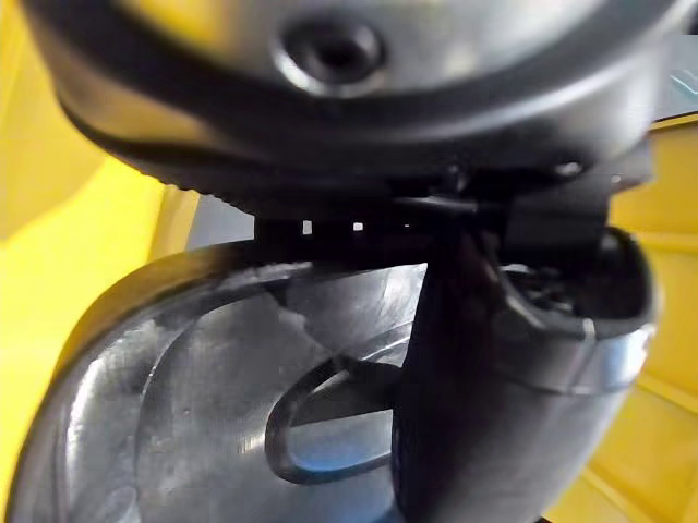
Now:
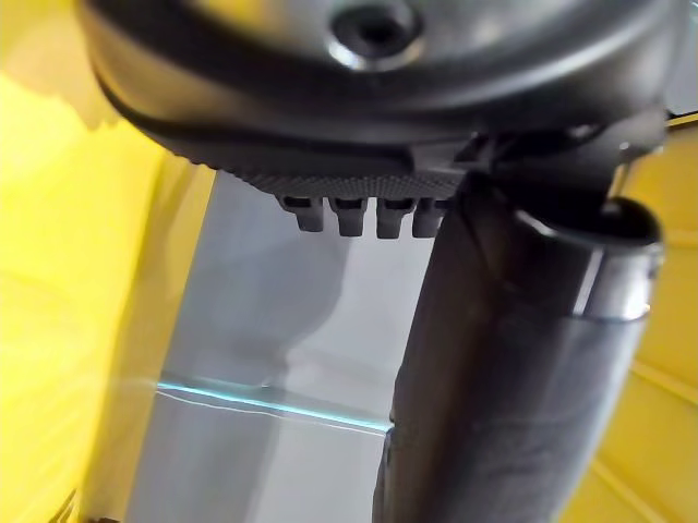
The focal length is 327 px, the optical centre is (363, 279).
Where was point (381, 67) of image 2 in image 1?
moved
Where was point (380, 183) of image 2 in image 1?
on the gripper
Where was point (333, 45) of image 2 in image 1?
moved
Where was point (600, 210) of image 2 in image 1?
on the gripper
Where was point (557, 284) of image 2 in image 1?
on the gripper
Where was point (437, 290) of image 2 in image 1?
on the gripper
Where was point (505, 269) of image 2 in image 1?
on the gripper
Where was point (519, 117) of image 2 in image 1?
on the gripper
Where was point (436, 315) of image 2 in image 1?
on the gripper
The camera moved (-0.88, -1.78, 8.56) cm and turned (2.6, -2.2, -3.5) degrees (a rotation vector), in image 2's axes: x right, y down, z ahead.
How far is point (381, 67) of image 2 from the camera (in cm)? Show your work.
In image 1: it moved, so can't triangulate
Estimated depth ≈ 4.3 cm
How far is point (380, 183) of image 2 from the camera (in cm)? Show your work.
In image 1: it moves with the camera, so can't triangulate
Estimated depth ≈ 6.7 cm
